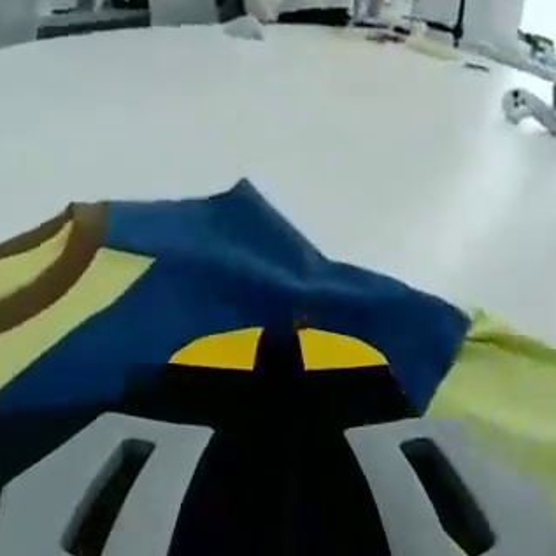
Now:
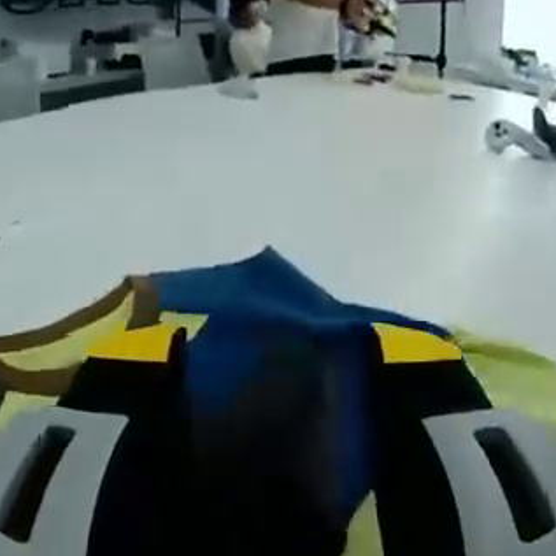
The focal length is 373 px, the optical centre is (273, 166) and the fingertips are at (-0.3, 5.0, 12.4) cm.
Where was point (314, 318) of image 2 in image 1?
[293, 278]
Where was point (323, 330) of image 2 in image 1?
[299, 289]
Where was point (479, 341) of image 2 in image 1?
[499, 328]
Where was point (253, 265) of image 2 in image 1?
[225, 203]
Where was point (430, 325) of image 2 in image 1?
[442, 302]
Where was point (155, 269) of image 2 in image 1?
[109, 198]
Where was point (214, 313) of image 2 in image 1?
[164, 257]
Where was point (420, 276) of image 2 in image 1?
[411, 244]
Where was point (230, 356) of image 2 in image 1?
[176, 317]
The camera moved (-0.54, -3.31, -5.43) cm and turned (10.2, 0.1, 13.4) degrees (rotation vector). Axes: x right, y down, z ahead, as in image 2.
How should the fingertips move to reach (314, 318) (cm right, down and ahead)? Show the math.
In image 1: (293, 278)
Lens distortion: too large to triangulate
Depth by eye ≈ 21.5 cm
Right of the camera ≈ 2.5 cm
Down from the camera ≈ 9.4 cm
From the fingertips = (right, down, depth) - fingertips = (2.5, 9.4, 21.5) - (-0.3, 5.0, 12.4) = (2.8, 4.4, 9.1) cm
Between the fingers? no
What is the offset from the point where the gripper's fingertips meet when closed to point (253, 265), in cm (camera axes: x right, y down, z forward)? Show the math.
In image 1: (225, 203)
Lens distortion: too large to triangulate
Depth by eye ≈ 26.7 cm
Right of the camera ≈ -1.5 cm
Down from the camera ≈ 7.3 cm
From the fingertips = (right, down, depth) - fingertips = (-1.5, 7.3, 26.7) - (-0.3, 5.0, 12.4) = (-1.2, 2.3, 14.3) cm
Between the fingers? no
